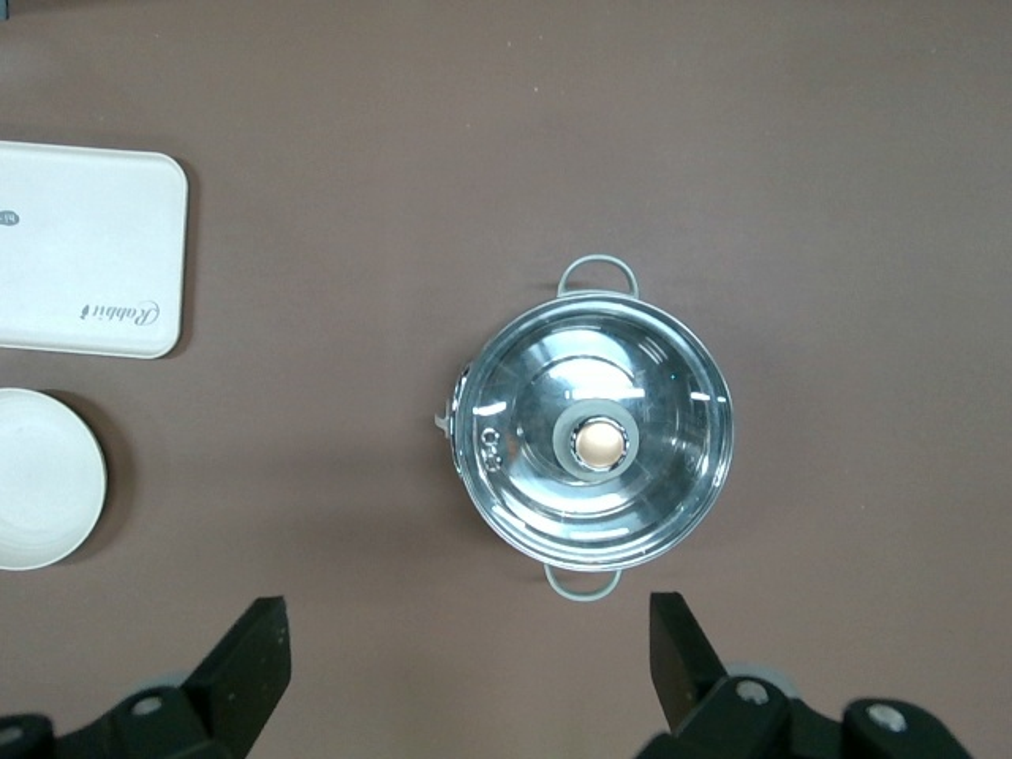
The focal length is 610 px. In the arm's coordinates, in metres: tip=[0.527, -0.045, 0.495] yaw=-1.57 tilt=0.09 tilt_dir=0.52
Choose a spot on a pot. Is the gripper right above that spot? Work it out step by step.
Pot: at (589, 427)
Going straight down, the gripper lands at: (516, 425)
Offset right in the image ≈ 0.061 m
Offset up in the image ≈ 0.011 m
Image right, in the arm's axes = (cos(yaw), sin(yaw)) = (cos(-1.57), sin(-1.57)) = (0.001, -1.000)
Image up, in the arm's axes = (-sin(yaw), cos(yaw)) = (1.000, 0.001)
Move = offset right × image right + offset up × image up = 0.061 × (0.001, -1.000) + 0.011 × (1.000, 0.001) = (0.011, -0.061) m
New position = tip + move = (0.527, -0.045) + (0.011, -0.061) = (0.538, -0.106) m
Distance to move = √(0.011² + (-0.061)²) = 0.062 m
Lined up (within 0.02 m)? 0.062 ≥ 0.02, so no
